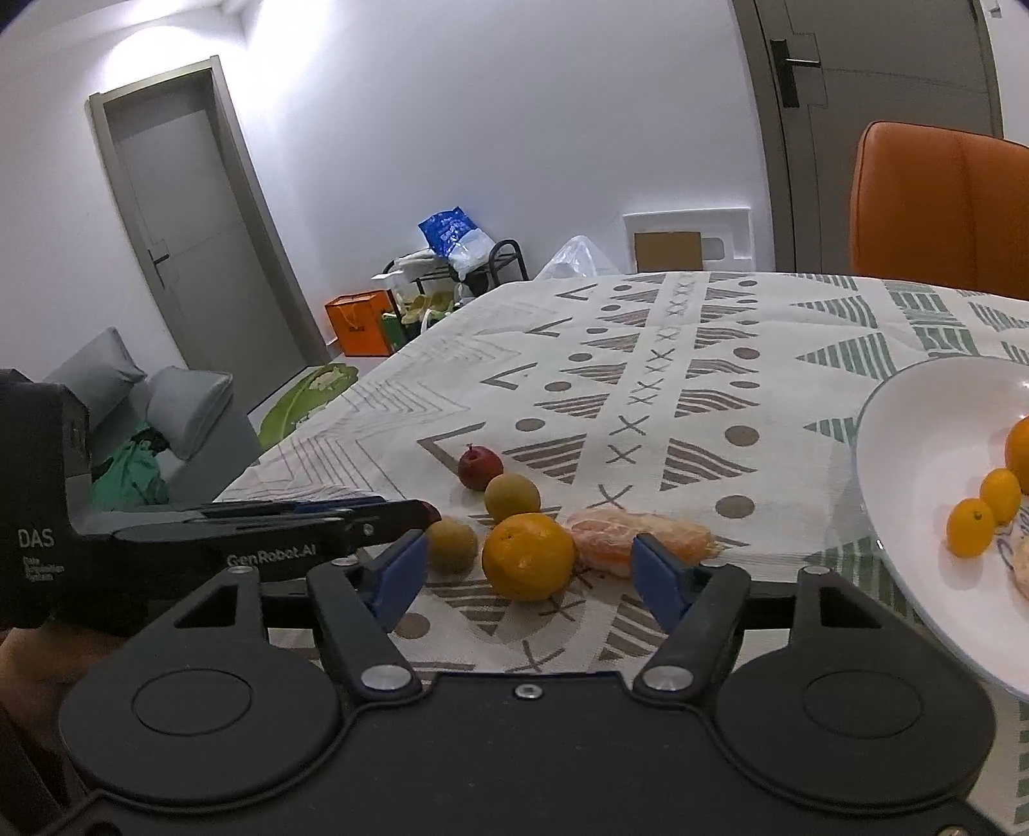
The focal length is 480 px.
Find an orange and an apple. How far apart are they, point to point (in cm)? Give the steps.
Orange: pixel (527, 555), depth ~ 18.2 cm
Apple: pixel (480, 462), depth ~ 26.1 cm
Offset in the image plane ~ 4.0 cm
Depth offset = 26.1 - 18.2 = 7.9 cm
Distance = sqrt(offset in the image plane**2 + depth offset**2) = sqrt(4.0**2 + 7.9**2) = 8.9 cm
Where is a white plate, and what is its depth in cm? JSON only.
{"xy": [934, 427], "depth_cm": 17.8}
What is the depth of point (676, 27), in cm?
107.2
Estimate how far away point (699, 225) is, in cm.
145.6
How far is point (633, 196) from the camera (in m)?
1.53
